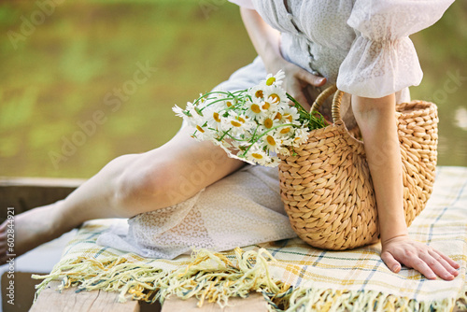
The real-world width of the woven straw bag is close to 0.37m.
